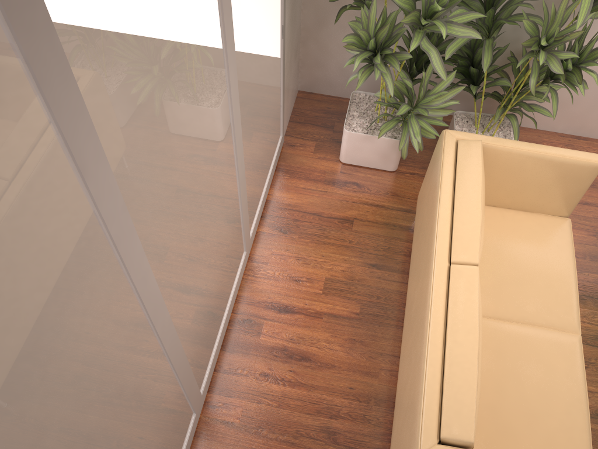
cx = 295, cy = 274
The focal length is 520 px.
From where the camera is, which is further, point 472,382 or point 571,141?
point 571,141

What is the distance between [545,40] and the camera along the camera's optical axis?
8.22ft

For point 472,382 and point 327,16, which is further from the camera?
point 327,16

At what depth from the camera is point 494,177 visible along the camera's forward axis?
290 cm

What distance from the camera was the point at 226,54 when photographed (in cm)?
199

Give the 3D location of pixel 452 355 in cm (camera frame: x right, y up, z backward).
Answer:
(64, -33, -209)

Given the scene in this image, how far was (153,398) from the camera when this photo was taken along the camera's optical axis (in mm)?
1918

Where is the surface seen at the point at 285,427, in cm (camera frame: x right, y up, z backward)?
(-5, -81, -274)

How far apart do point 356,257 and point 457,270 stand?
1064 millimetres

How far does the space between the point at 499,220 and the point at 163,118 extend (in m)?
2.16

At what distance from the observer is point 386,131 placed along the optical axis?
3323 mm

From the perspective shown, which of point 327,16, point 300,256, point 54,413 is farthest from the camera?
point 327,16

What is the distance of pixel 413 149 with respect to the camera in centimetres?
382

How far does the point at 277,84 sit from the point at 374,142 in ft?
2.56

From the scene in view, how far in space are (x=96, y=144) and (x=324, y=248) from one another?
7.52 ft

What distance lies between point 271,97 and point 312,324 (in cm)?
136

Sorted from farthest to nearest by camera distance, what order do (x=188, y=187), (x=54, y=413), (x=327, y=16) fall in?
(x=327, y=16) > (x=188, y=187) > (x=54, y=413)

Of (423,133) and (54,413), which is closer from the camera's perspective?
(54,413)

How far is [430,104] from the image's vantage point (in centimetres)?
313

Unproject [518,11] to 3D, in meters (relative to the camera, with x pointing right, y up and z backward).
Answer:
(1.42, 1.66, -3.26)

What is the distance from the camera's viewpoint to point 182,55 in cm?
156

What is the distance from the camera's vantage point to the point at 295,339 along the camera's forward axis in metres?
3.00

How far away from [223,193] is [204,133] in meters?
0.48
